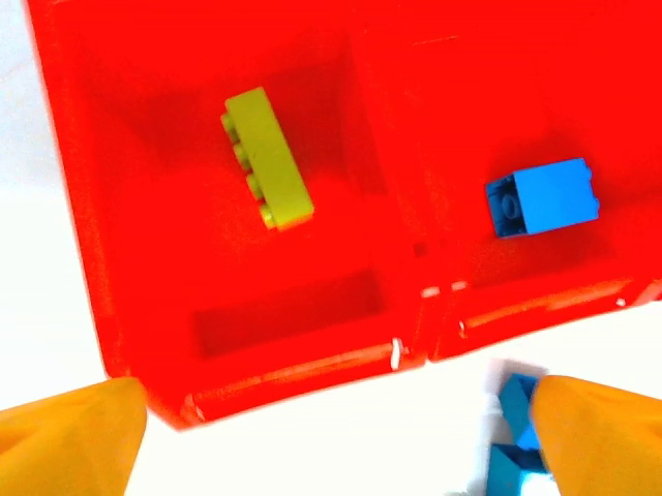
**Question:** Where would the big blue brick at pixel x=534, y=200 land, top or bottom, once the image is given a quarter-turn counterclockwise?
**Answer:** top

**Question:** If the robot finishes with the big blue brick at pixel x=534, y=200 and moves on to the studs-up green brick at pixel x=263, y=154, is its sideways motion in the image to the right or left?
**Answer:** left

